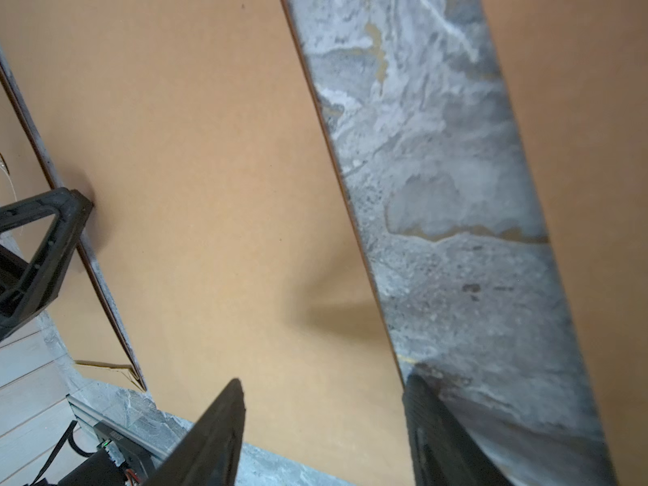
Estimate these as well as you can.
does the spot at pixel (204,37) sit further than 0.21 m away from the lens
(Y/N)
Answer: N
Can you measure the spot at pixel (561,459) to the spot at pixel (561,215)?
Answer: Roughly 0.067 m.
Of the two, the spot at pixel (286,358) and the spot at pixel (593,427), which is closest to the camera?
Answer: The spot at pixel (593,427).
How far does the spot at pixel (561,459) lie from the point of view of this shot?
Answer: Roughly 0.077 m from the viewpoint.
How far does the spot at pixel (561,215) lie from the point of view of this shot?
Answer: Depth: 0.060 m.
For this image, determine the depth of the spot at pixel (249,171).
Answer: That's 0.106 m.
